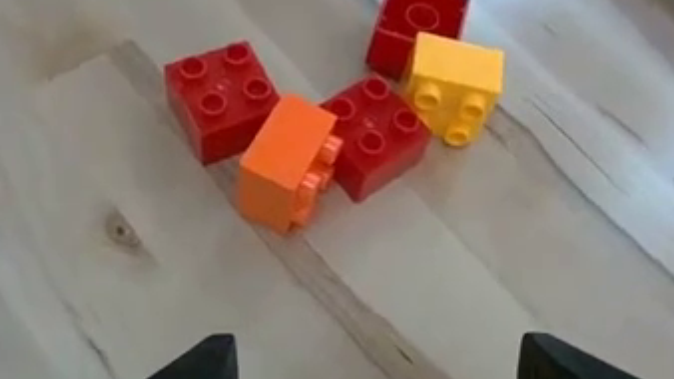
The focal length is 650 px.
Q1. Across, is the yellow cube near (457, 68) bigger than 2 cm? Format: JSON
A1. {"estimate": true}

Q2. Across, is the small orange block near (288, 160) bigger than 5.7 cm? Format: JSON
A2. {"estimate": false}

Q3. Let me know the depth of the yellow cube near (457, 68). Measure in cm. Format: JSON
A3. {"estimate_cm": 22}

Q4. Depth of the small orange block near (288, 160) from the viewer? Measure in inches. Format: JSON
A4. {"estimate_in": 8}

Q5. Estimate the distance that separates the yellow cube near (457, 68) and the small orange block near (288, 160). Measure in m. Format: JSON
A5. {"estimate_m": 0.07}

